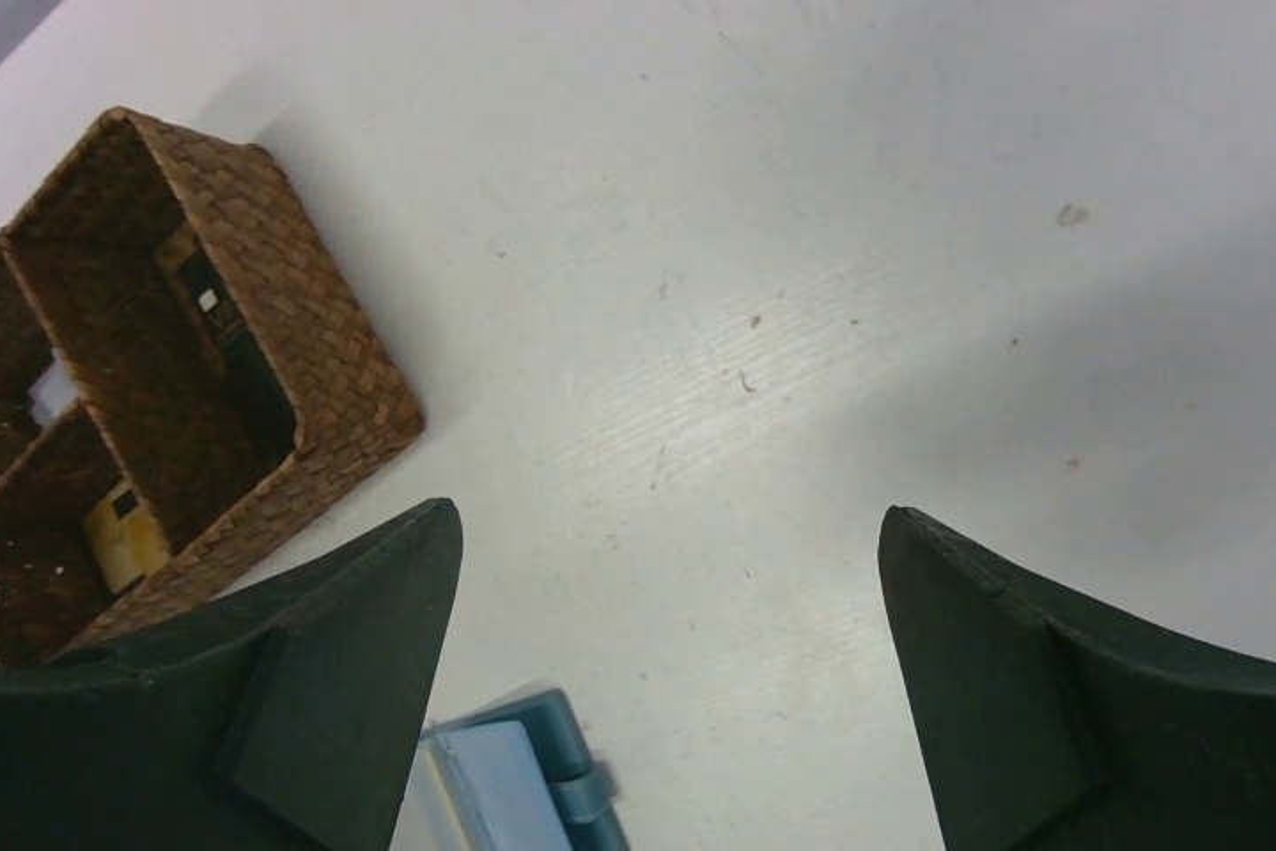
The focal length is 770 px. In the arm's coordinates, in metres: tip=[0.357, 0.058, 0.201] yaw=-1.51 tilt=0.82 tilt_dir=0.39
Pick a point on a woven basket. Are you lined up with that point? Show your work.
Woven basket: at (64, 291)
Spot straight below the gripper: (822, 421)
Error right in the picture ~ -0.373 m
Error up in the picture ~ 0.059 m
Picture right, in the arm's axes = (cos(yaw), sin(yaw)) = (cos(-1.51), sin(-1.51)) = (0.061, -0.998)
Picture up, in the arm's axes = (-sin(yaw), cos(yaw)) = (0.998, 0.061)
Move = error right * picture right + error up * picture up = -0.373 * (0.061, -0.998) + 0.059 * (0.998, 0.061) = (0.036, 0.376) m
Goal = tip + move = (0.357, 0.058) + (0.036, 0.376) = (0.393, 0.434) m
Distance to move = sqrt(0.036**2 + 0.376**2) = 0.378 m
Lined up (within 0.02 m)? 0.378 >= 0.02, so no
